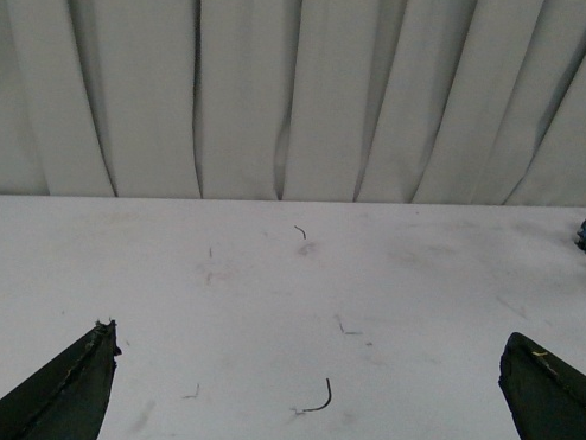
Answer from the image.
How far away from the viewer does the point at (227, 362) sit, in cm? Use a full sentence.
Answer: In this image, the depth of the point at (227, 362) is roughly 42.7 centimetres.
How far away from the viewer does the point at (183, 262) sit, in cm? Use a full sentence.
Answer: In this image, the depth of the point at (183, 262) is roughly 55.4 centimetres.
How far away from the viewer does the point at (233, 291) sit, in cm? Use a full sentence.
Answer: In this image, the depth of the point at (233, 291) is roughly 51.8 centimetres.
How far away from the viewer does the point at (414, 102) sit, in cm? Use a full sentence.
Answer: In this image, the depth of the point at (414, 102) is roughly 61.9 centimetres.
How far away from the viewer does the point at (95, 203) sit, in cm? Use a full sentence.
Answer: In this image, the depth of the point at (95, 203) is roughly 66.1 centimetres.
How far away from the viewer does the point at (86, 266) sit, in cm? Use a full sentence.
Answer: In this image, the depth of the point at (86, 266) is roughly 53.5 centimetres.
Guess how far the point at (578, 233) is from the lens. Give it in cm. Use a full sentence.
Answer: The range from the camera to the point at (578, 233) is 64.5 centimetres.
